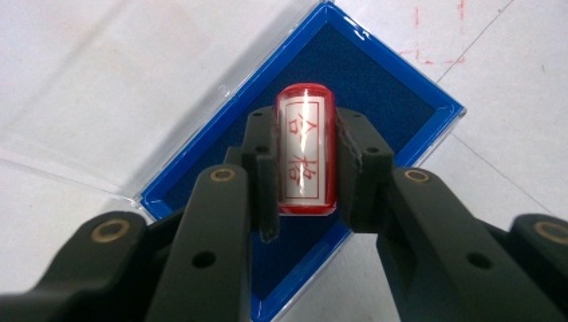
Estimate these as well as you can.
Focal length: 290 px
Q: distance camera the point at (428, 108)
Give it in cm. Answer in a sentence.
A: I'd say 13.1 cm.
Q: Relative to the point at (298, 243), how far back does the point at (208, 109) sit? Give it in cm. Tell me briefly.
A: Close to 2.5 cm.
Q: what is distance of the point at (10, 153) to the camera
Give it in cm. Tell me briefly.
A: 16.3 cm.
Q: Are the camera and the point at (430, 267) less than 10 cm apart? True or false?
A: True.
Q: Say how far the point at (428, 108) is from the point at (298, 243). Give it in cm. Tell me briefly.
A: Somewhere around 8.5 cm.
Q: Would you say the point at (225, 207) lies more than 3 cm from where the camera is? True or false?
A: True.
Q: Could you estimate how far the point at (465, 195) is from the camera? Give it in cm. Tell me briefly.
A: 14.0 cm from the camera.
